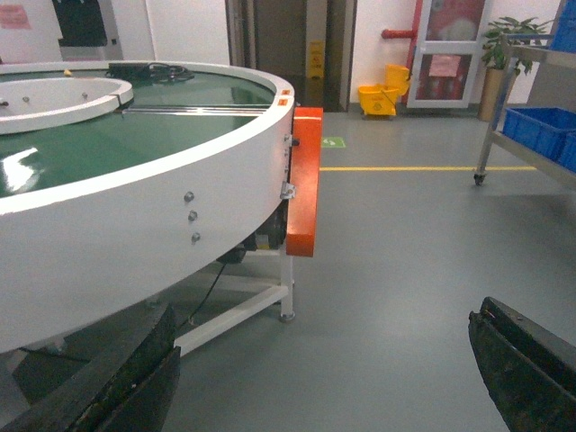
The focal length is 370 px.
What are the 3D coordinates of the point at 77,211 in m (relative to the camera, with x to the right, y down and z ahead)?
(-0.333, -0.020, 0.549)

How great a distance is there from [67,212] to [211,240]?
0.927ft

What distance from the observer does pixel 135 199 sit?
60.5cm

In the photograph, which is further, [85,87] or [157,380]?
[85,87]

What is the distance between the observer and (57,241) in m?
0.55

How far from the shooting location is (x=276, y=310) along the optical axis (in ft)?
4.99

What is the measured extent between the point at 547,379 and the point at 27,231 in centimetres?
62.3

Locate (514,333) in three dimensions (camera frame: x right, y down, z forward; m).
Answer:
(0.053, 0.026, 0.088)

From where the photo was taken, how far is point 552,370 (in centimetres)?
7.6

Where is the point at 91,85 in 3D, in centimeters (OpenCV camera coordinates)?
(-78.3, -52.9, 137.6)

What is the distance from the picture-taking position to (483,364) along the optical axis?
100 mm

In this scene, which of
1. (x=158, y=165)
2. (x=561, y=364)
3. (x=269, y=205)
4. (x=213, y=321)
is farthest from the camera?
(x=213, y=321)

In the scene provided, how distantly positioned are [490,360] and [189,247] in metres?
0.68

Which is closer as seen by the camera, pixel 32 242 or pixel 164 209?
pixel 32 242

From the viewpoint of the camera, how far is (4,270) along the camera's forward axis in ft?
1.70

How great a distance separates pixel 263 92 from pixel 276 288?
748 millimetres

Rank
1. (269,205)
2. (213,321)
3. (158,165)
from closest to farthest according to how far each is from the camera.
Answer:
1. (158,165)
2. (269,205)
3. (213,321)

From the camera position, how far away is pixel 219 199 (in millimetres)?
749

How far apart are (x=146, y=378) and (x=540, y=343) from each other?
8.8 cm

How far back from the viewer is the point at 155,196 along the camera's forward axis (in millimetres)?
630

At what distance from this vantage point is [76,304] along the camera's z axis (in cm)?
59.9

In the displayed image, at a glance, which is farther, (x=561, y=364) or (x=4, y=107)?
(x=4, y=107)

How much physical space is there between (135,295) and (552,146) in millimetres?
2131
